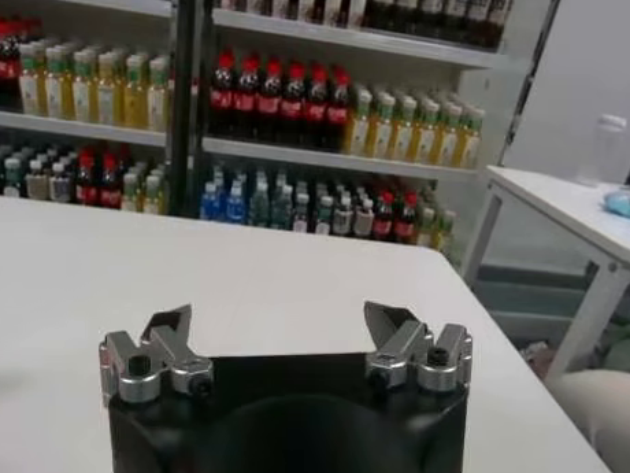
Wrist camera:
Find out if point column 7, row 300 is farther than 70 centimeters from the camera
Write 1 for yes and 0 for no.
0
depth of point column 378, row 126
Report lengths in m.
1.427 meters
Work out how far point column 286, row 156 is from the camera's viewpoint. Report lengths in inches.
55.4 inches
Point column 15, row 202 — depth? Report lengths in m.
0.595 meters
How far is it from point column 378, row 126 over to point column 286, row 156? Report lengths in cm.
30.0 centimeters
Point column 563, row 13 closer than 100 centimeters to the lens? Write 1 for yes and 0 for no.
0
